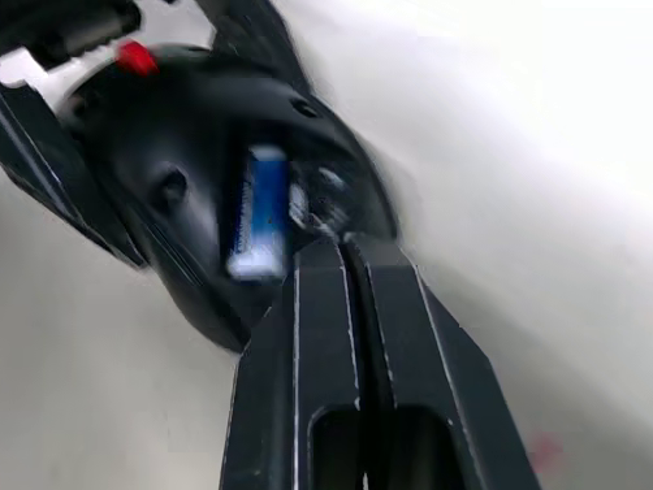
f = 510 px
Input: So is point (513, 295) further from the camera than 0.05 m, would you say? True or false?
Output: true
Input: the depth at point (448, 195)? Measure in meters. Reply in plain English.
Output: Depth: 0.132 m.
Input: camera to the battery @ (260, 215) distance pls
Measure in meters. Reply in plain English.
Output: I'd say 0.107 m.
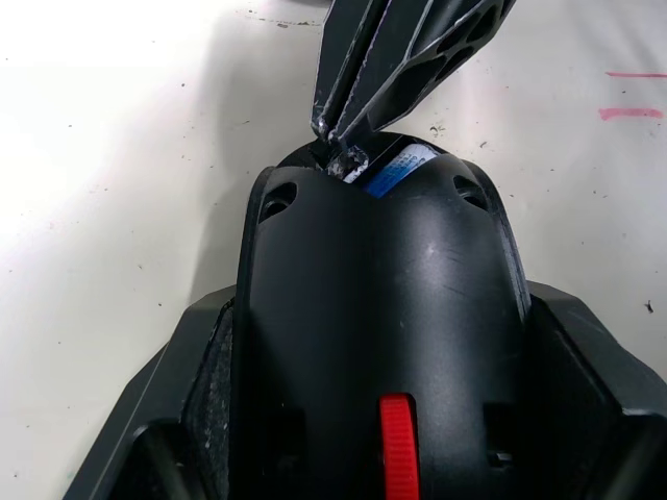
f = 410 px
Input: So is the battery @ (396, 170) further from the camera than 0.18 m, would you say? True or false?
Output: false
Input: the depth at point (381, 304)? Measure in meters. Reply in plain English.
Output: Depth: 0.076 m.
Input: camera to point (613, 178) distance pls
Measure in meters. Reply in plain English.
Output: I'd say 0.123 m.
